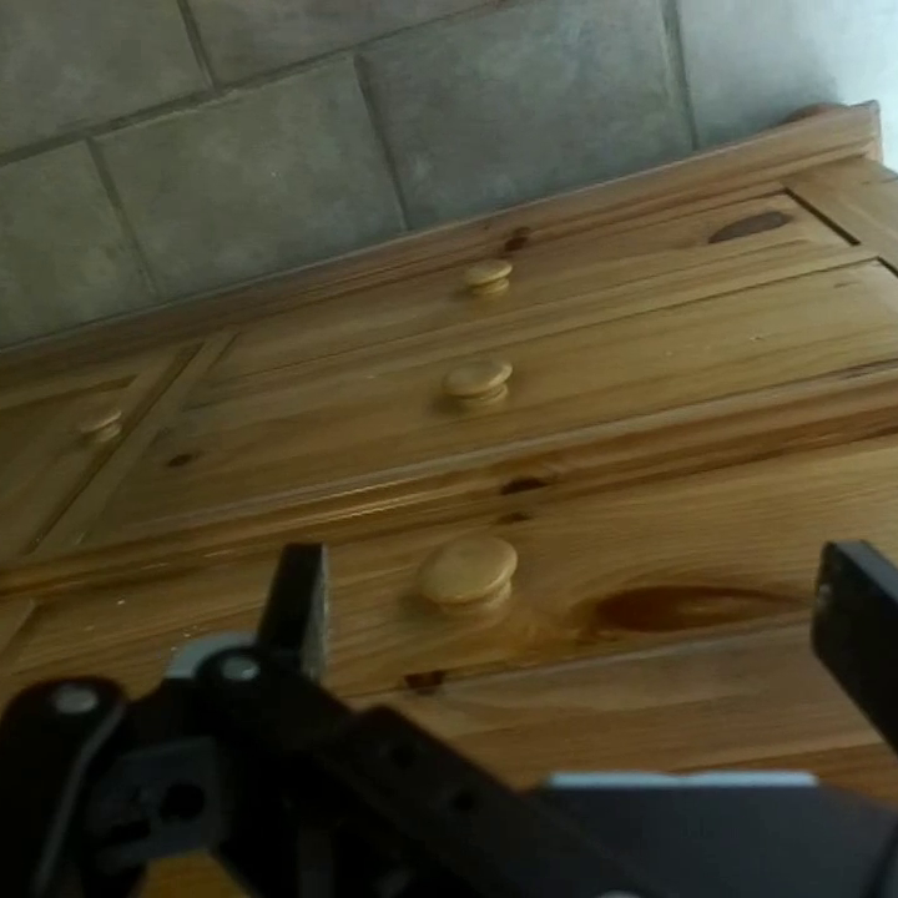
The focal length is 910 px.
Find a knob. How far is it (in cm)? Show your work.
Pixel: (469, 575)
Opposite edges: (417, 581), (516, 561)
Span in the image = √((516 - 417)² + (581 - 561)²) = 101 px
Actual span ≈ 4.4 cm
Depth = focal length × actual span / span in the image = 910 × 4.4 / 101 = 39.6 cm
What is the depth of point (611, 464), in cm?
46.1
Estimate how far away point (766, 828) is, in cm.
9.0
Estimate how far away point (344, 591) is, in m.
0.433
